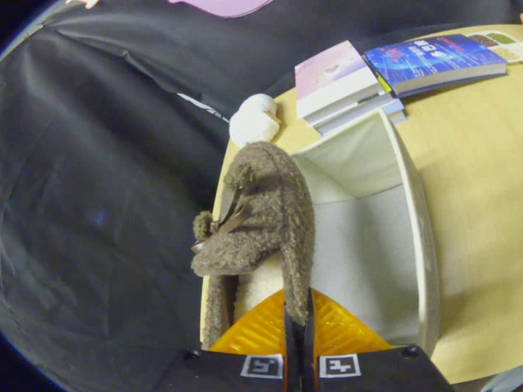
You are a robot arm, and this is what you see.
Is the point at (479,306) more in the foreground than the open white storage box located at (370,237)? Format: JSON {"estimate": true}
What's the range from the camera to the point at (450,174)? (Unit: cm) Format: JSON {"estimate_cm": 26}
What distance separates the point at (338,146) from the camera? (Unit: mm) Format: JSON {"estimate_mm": 227}
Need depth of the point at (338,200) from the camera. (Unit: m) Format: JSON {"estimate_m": 0.36}
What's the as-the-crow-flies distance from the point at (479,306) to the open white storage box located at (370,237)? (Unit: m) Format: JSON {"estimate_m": 0.20}
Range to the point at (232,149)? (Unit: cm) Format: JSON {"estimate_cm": 76}
